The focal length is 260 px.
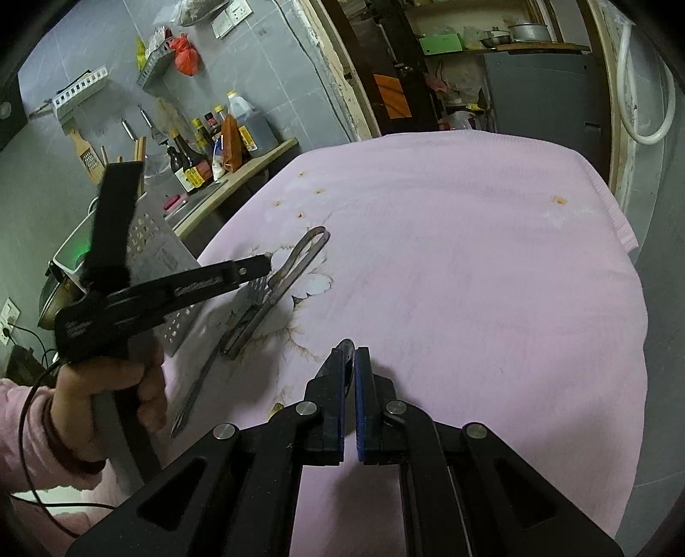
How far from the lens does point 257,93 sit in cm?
63.1

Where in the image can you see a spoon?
[348,345]

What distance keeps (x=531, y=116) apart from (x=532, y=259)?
0.876 m

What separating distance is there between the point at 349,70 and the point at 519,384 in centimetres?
74.8

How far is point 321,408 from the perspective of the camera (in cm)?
8.1

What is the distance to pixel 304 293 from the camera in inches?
8.01

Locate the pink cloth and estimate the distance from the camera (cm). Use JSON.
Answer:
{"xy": [471, 266], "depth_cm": 15.8}

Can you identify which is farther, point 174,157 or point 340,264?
point 174,157

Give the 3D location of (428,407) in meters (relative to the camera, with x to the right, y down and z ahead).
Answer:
(0.040, 0.056, 0.113)

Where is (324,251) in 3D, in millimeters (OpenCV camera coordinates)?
(-17, -34, 229)

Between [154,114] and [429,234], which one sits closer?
[429,234]

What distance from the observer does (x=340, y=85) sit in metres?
0.540

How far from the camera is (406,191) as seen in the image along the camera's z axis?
0.801 ft

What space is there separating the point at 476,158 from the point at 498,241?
0.457 ft

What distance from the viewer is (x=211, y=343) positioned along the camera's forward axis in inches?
8.28

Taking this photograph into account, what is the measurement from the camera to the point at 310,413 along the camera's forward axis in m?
0.076

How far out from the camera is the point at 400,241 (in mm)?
200

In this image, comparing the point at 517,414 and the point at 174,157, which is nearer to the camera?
the point at 517,414

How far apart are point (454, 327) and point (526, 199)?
0.143 metres
